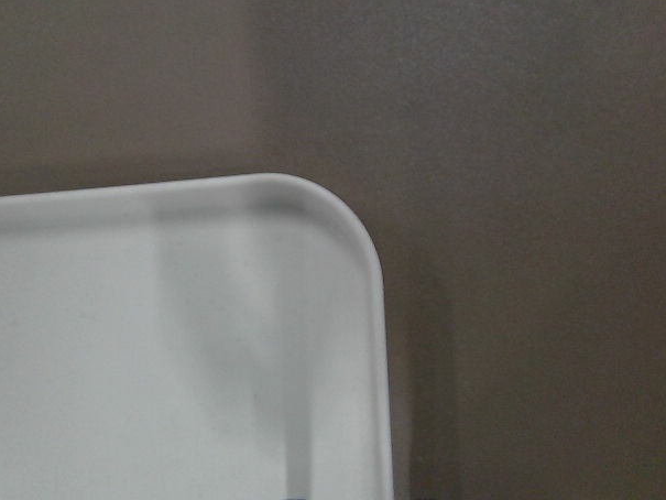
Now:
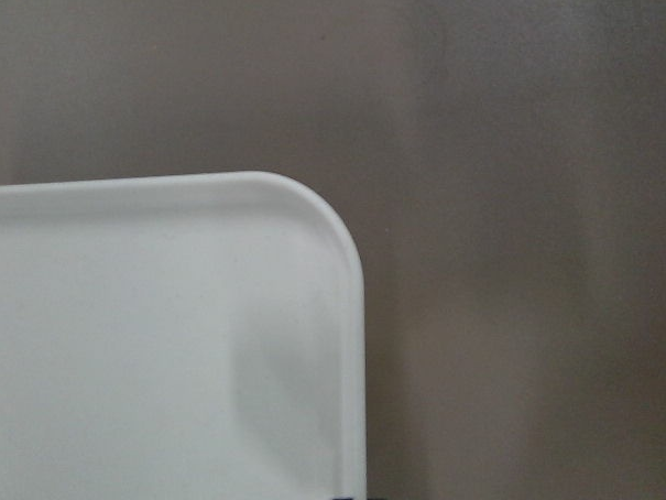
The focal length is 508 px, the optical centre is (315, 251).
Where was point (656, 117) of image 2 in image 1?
out of view
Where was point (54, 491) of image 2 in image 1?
out of view
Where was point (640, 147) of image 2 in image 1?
out of view
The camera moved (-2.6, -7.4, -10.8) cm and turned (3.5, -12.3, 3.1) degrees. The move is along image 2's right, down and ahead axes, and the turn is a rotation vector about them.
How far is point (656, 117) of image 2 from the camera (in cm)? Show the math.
Same point in image 1: out of view, so can't triangulate
Depth ≈ 23.2 cm
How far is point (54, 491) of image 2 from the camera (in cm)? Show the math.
Same point in image 1: out of view, so can't triangulate
Depth ≈ 20.4 cm
